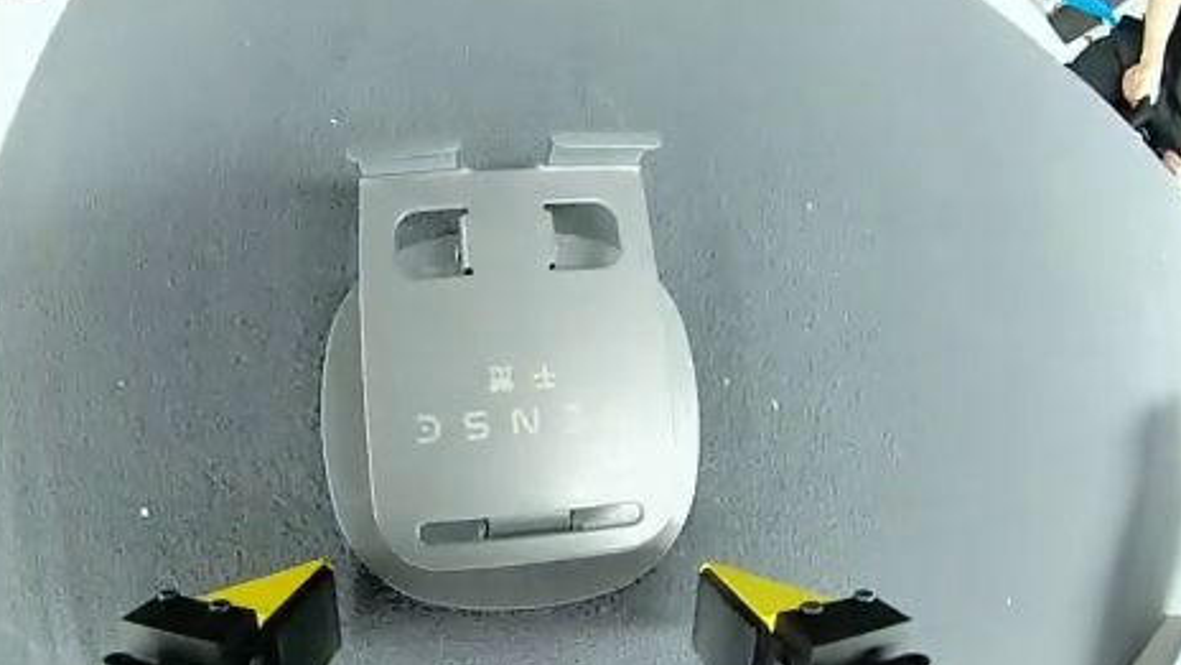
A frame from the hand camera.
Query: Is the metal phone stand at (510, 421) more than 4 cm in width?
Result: yep
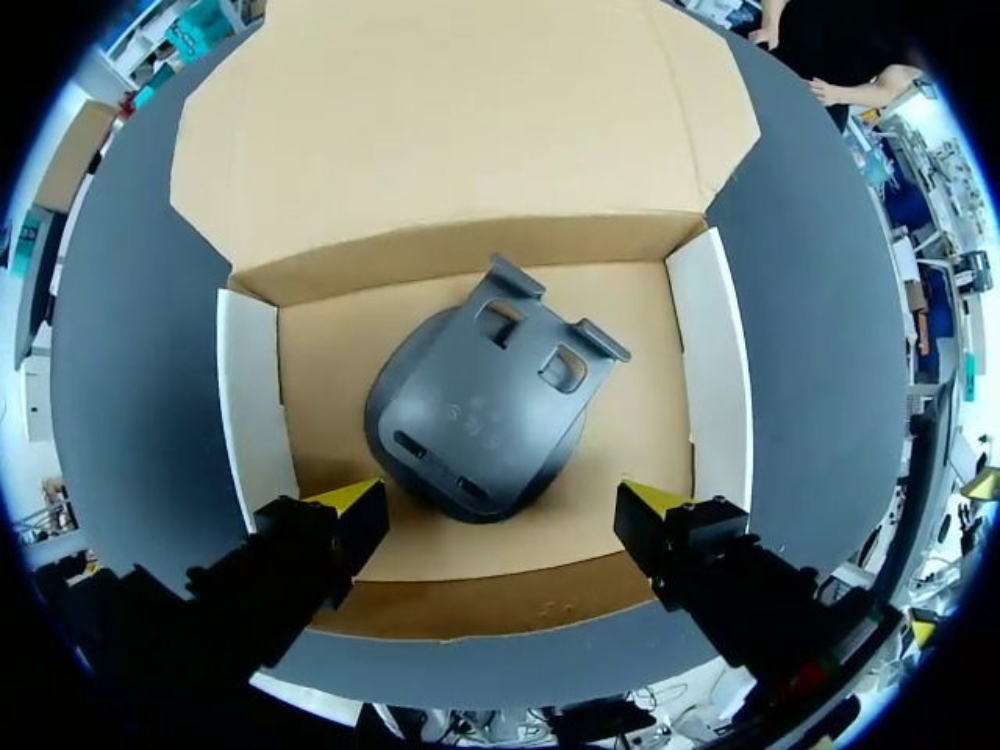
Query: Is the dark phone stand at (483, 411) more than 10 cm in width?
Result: nope
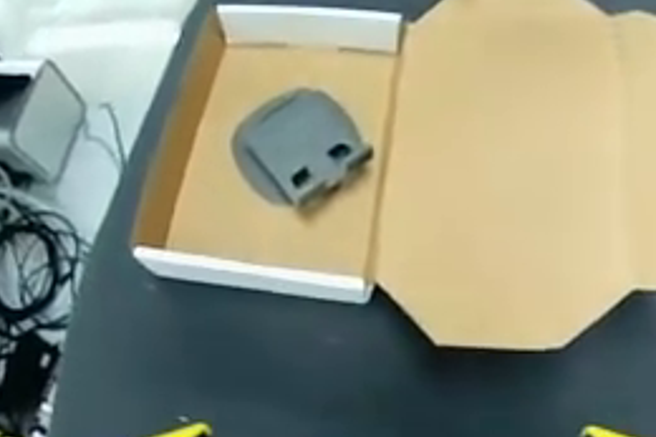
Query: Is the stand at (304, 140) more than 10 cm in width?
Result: nope
